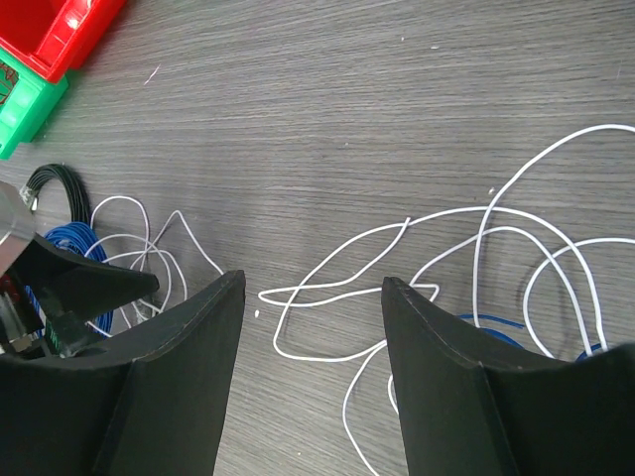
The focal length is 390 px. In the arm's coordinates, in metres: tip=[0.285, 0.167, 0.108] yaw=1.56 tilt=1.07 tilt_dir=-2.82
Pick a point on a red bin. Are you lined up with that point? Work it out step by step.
Red bin: pixel (52, 35)
Where the gripper would land if it went straight down: (394, 282)
Offset right in the picture ≈ -0.307 m
Offset up in the picture ≈ 0.228 m
Picture right, in the arm's axes = (cos(yaw), sin(yaw)) = (cos(1.56), sin(1.56)) = (0.011, 1.000)
Picture up, in the arm's axes = (-sin(yaw), cos(yaw)) = (-1.000, 0.011)
Move = offset right * picture right + offset up * picture up = -0.307 * (0.011, 1.000) + 0.228 * (-1.000, 0.011) = (-0.231, -0.304) m
New position = tip + move = (0.285, 0.167) + (-0.231, -0.304) = (0.054, -0.137) m
Distance to move = sqrt((-0.231)^2 + (-0.304)^2) = 0.382 m
Lined up (within 0.02 m)? 0.382 >= 0.02, so no
